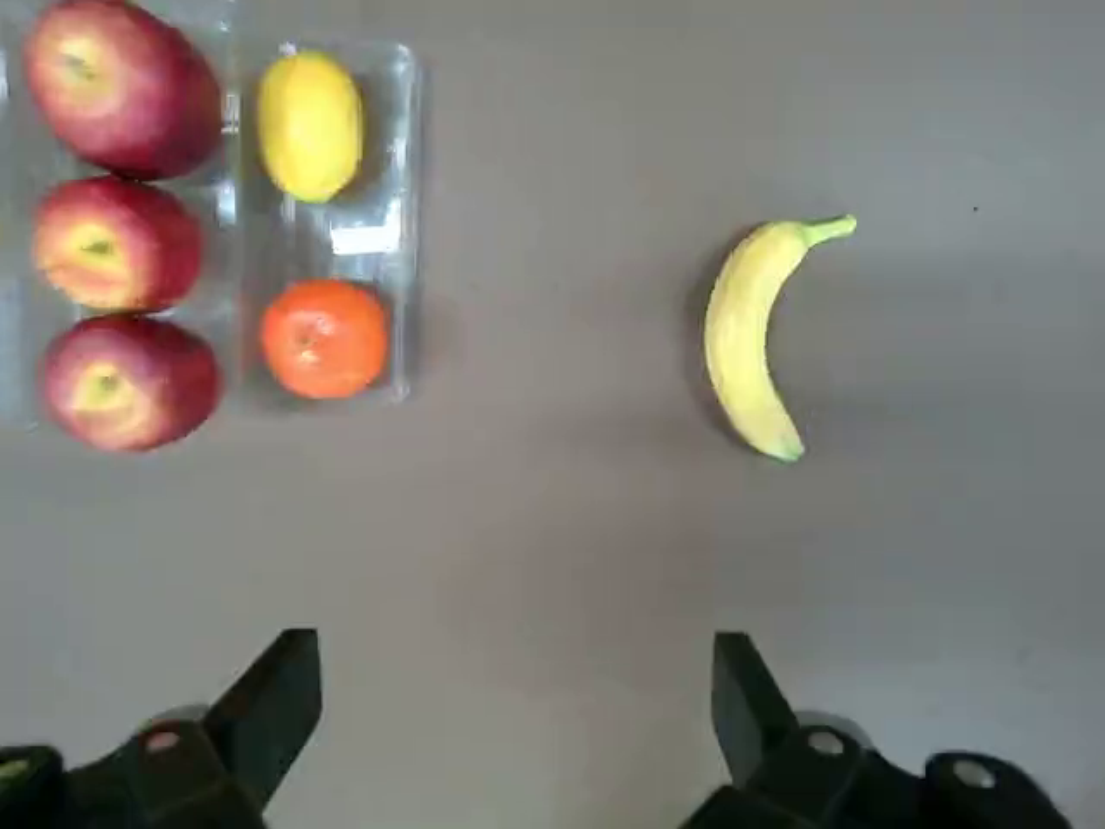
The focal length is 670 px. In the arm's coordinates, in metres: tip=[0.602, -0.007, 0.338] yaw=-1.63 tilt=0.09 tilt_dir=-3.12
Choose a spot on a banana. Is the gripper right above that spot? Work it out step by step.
Banana: at (751, 337)
Going straight down, the gripper lands at: (548, 393)
Offset right in the picture ≈ 0.137 m
Offset up in the picture ≈ 0.042 m
Picture right, in the arm's axes = (cos(yaw), sin(yaw)) = (cos(-1.63), sin(-1.63)) = (-0.059, -0.998)
Picture up, in the arm's axes = (-sin(yaw), cos(yaw)) = (0.998, -0.059)
Move = offset right * picture right + offset up * picture up = 0.137 * (-0.059, -0.998) + 0.042 * (0.998, -0.059) = (0.034, -0.139) m
New position = tip + move = (0.602, -0.007) + (0.034, -0.139) = (0.636, -0.146) m
Length of the move = sqrt(0.034^2 + (-0.139)^2) = 0.143 m
Lined up (within 0.02 m)? 0.143 >= 0.02, so no
